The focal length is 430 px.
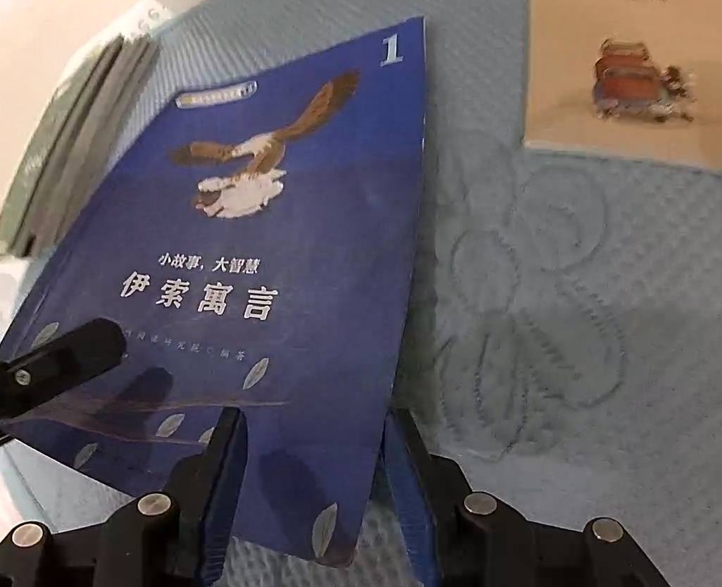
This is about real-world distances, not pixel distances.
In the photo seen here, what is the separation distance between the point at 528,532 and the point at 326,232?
0.13 metres

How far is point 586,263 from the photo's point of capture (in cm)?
12.4

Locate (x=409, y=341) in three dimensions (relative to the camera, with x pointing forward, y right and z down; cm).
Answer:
(14.5, 1.6, 1.6)

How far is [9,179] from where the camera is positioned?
3.925 ft

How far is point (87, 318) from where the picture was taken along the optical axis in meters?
0.17

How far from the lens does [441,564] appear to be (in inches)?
2.61

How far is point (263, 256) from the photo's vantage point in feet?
0.56

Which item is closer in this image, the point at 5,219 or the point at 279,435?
the point at 279,435

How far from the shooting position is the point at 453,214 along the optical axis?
0.15 metres

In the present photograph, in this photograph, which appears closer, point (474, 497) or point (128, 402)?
point (474, 497)

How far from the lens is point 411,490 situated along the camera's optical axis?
3.41 inches

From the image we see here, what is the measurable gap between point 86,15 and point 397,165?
6.382ft

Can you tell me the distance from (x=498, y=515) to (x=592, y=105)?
0.14 meters

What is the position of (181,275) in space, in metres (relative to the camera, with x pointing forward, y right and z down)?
(0.179, -0.078, -0.008)

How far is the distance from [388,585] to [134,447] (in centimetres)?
10.4

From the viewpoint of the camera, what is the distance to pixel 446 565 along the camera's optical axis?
66mm

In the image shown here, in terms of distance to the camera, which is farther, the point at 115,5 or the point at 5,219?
the point at 115,5

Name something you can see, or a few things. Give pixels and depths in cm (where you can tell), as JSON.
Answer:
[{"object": "tan book", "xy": [649, 44]}, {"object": "pale quilted table", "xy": [550, 346], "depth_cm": 12.3}, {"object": "blue book", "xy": [262, 249], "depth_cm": 17.4}]
